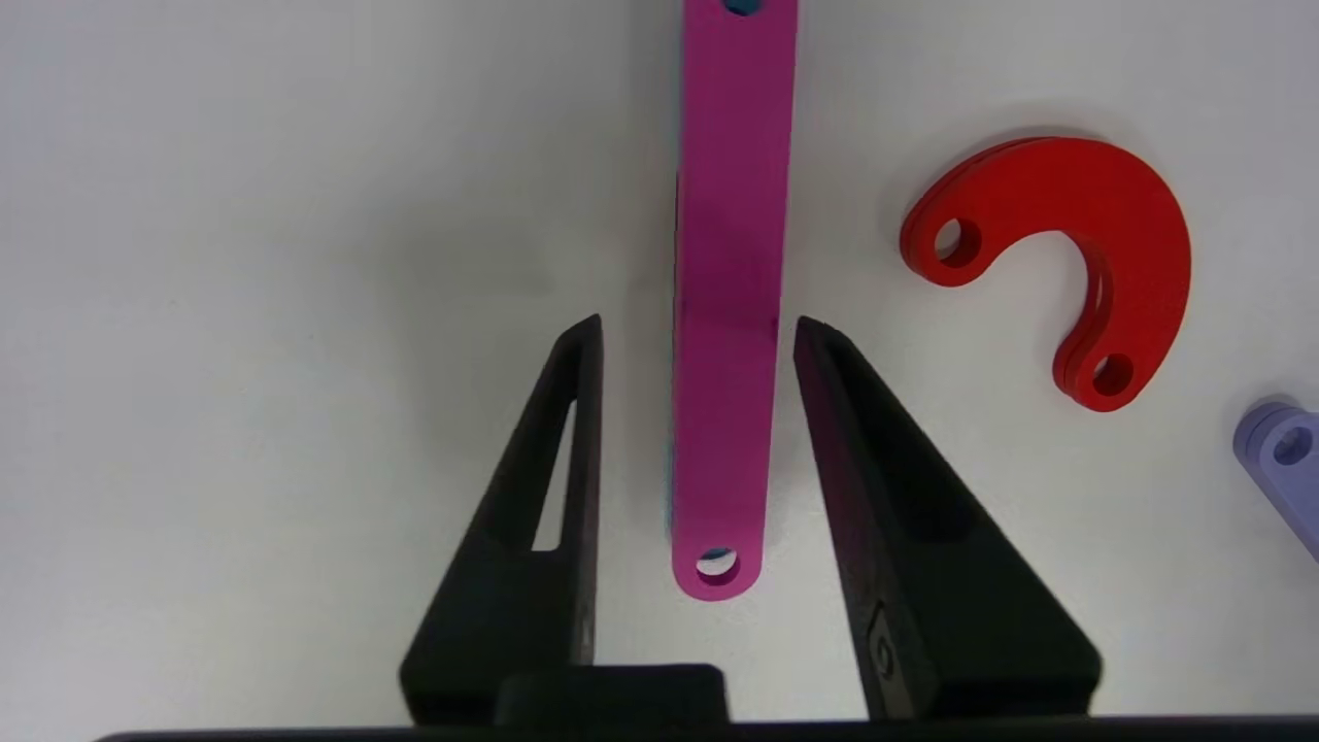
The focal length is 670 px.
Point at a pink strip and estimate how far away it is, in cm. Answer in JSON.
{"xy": [739, 47], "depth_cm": 11.3}
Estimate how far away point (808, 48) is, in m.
0.128
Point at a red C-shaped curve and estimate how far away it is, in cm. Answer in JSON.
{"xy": [1046, 183], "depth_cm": 13.2}
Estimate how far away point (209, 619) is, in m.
0.146
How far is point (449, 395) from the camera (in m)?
0.138
